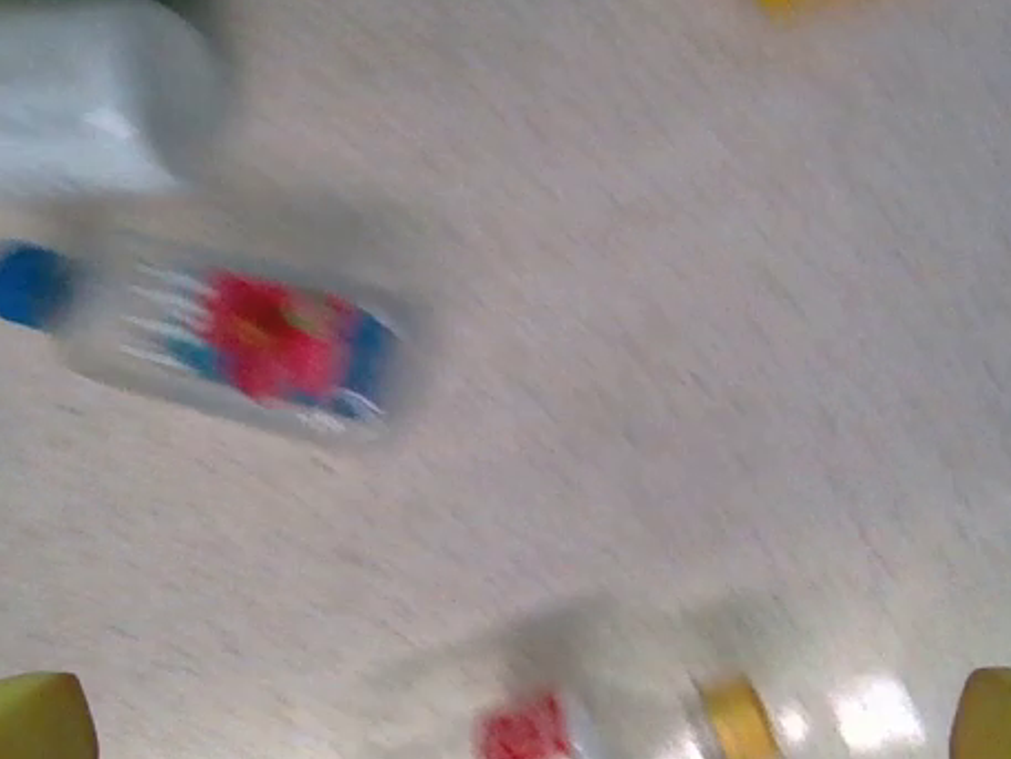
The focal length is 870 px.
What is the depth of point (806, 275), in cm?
31.0
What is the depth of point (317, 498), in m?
0.343
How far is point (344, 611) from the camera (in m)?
0.344
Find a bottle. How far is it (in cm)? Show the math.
Pixel: (89, 94)
Endpoints: (2, 7), (16, 199)
Span in the image = sqrt((16 - 2)**2 + (199 - 7)**2) = 193 px
Physical span ~ 6.4 cm
Depth = focal length * physical span / span in the image = 870 * 6.4 / 193 = 28.8 cm
